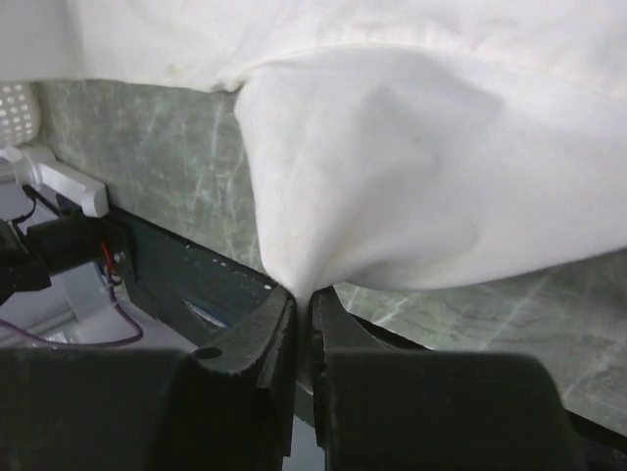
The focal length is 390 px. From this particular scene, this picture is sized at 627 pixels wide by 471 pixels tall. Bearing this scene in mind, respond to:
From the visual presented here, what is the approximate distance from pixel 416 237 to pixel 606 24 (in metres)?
0.09

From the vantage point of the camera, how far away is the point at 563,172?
5.26 inches

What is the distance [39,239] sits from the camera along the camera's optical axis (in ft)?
1.36

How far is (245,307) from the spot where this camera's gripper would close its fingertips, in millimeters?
175

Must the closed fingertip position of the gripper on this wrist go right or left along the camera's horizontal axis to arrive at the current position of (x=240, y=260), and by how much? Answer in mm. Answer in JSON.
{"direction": "left", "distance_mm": 57}

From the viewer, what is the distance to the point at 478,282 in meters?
0.16

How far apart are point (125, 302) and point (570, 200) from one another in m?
0.52

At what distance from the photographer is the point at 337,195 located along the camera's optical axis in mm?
151

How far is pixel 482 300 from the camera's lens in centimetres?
17.6

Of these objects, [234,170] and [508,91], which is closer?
[508,91]

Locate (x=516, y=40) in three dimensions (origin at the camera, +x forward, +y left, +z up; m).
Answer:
(0.132, -0.067, 0.066)

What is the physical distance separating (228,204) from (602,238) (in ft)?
0.73

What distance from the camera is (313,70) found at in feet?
0.60

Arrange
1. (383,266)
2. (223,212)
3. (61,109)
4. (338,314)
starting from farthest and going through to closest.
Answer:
(61,109)
(223,212)
(383,266)
(338,314)

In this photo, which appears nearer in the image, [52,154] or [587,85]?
[587,85]

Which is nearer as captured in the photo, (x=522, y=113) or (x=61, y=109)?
(x=522, y=113)

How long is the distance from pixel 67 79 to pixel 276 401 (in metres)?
0.45

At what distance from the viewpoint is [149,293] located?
43.8 centimetres

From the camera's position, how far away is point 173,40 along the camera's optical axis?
252 mm

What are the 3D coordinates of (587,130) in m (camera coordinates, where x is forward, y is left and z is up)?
(0.127, -0.089, 0.034)

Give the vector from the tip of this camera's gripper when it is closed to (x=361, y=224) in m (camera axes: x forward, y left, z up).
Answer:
(0.001, -0.021, 0.022)

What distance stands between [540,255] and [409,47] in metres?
0.10

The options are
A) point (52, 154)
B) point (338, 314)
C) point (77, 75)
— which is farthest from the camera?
point (52, 154)

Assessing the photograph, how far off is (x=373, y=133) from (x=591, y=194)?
8.2 centimetres

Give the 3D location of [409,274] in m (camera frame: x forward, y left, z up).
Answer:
(0.166, -0.038, -0.018)

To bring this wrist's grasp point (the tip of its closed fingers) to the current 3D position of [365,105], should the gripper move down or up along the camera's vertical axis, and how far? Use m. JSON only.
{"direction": "up", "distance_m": 0.073}

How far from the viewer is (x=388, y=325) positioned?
0.723 feet
